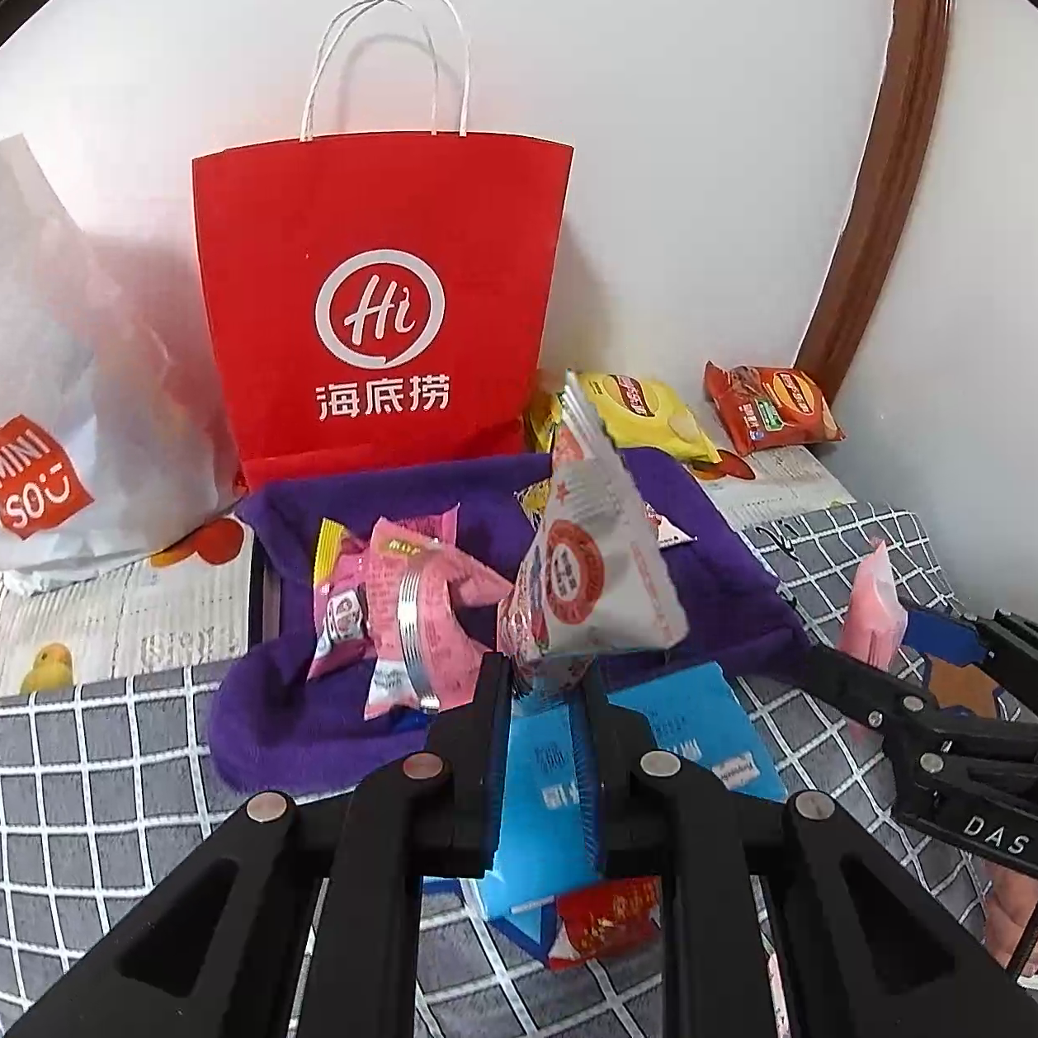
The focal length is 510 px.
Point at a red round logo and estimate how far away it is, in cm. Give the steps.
Position in the image: (575, 566)
Endpoints: (574, 624), (576, 525)
Span in pixels = sqrt((576 - 574)^2 + (624 - 525)^2) = 99 px
Actual span ≈ 1.5 cm
Depth = focal length * actual span / span in pixels = 510 * 1.5 / 99 = 7.7 cm
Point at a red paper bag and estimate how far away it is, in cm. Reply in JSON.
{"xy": [378, 272], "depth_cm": 27.0}
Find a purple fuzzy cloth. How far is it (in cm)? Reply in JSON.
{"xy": [277, 730], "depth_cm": 21.8}
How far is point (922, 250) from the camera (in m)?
0.414
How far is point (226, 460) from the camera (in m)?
0.344
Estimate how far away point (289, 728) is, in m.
0.227
